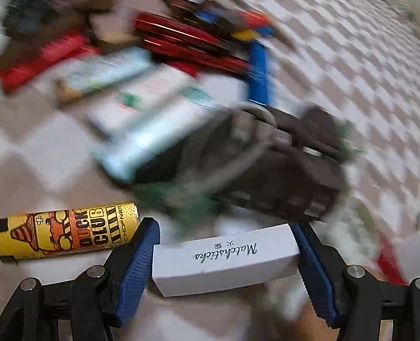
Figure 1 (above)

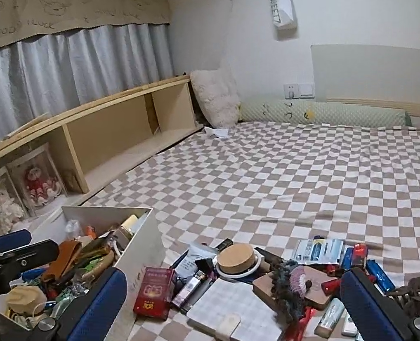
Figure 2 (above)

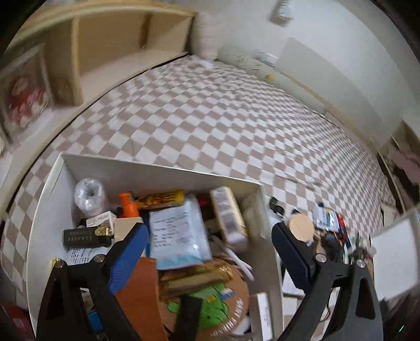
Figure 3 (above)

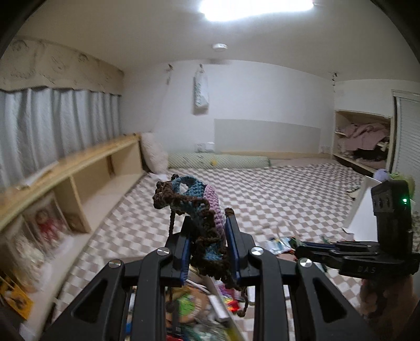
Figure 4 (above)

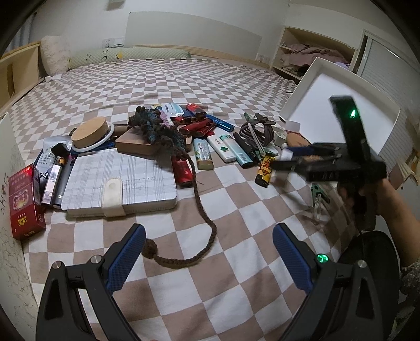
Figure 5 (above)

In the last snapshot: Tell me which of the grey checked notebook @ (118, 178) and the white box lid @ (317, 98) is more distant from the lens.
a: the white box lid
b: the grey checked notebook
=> a: the white box lid
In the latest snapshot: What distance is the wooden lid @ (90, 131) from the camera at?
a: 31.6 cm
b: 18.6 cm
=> b: 18.6 cm
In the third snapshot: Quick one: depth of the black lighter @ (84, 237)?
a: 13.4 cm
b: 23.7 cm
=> a: 13.4 cm
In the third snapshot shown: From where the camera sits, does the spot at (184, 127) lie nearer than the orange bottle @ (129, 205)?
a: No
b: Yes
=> a: No
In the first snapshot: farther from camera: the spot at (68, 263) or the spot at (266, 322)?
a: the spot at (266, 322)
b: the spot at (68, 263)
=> a: the spot at (266, 322)
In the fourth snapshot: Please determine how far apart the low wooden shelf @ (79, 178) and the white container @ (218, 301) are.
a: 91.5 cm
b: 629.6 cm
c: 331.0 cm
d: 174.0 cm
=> a: 91.5 cm
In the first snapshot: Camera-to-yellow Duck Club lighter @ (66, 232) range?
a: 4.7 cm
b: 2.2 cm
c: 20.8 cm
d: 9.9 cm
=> d: 9.9 cm
